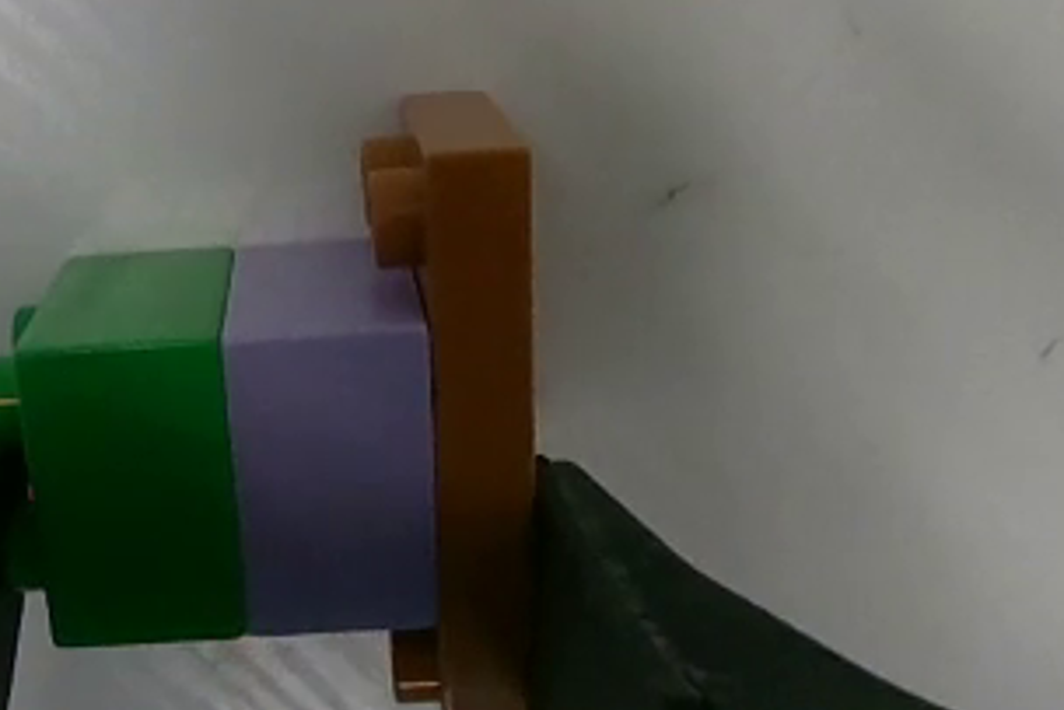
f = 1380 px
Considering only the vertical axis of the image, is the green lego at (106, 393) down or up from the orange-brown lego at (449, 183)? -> down
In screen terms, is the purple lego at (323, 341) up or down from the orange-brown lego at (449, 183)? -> down
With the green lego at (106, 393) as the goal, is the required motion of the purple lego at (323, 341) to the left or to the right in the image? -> left
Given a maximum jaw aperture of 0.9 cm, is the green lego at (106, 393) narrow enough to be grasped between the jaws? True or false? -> False
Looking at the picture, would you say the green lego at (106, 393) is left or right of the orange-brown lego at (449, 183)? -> left
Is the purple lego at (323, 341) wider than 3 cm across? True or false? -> False
